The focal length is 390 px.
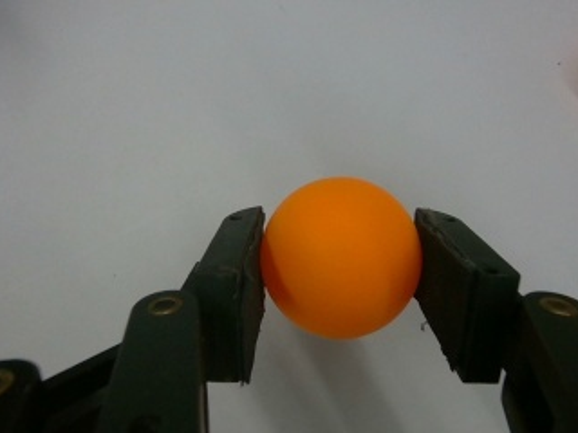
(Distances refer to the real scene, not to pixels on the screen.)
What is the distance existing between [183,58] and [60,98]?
5.4 cm

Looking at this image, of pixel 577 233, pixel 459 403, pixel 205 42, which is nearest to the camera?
pixel 459 403

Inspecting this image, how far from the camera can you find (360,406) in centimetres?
12.9

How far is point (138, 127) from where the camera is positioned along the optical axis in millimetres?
166

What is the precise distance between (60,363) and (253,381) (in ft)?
0.211

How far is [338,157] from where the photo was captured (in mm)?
162

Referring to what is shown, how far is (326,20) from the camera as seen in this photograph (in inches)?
7.42

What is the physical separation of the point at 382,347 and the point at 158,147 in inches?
4.59

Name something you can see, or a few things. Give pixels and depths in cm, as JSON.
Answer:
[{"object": "orange ball", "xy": [340, 258], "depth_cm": 7.1}]

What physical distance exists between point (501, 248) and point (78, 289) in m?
0.157

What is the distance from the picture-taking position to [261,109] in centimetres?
17.0

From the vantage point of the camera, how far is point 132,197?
0.507 ft

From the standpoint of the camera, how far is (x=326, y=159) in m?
0.161

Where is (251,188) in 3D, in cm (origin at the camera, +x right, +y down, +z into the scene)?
(-1.4, -1.1, 15.6)

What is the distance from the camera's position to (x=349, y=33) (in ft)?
0.610

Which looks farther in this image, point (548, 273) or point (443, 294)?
point (548, 273)

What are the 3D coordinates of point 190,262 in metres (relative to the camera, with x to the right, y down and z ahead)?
(-0.036, 0.017, 0.146)

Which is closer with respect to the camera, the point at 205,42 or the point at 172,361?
the point at 172,361
